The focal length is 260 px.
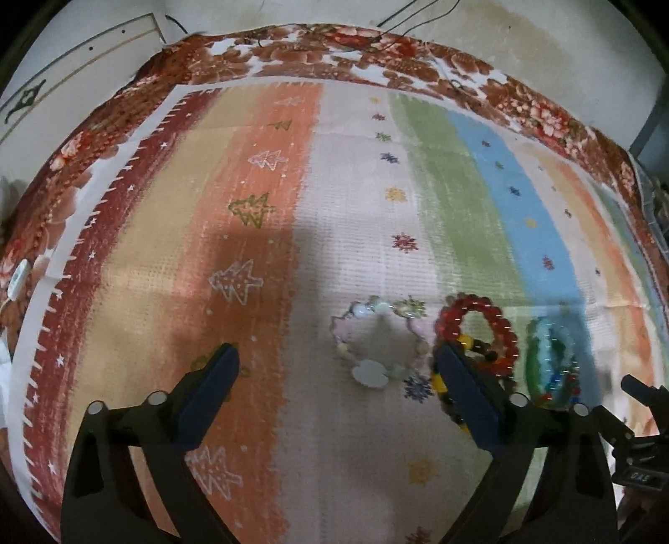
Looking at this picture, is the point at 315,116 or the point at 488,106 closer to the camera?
the point at 315,116

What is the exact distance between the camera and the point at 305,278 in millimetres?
184

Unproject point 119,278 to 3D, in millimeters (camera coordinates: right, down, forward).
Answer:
(-188, 2, 160)

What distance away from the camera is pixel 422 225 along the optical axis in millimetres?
224

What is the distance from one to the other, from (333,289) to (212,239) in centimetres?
10.8

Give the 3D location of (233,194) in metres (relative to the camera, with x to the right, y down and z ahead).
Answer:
(-0.098, -0.075, 0.215)

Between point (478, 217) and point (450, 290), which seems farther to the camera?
point (478, 217)

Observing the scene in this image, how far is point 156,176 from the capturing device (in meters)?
0.22

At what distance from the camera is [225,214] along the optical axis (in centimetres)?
20.4

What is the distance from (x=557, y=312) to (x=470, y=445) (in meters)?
0.17

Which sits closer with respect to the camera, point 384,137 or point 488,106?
point 384,137

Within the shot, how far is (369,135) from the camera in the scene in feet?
0.95

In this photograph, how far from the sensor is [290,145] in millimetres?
259

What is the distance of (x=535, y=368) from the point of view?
0.17 metres

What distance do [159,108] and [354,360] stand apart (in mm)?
517

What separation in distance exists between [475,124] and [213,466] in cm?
59.0

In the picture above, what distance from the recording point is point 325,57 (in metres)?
0.44
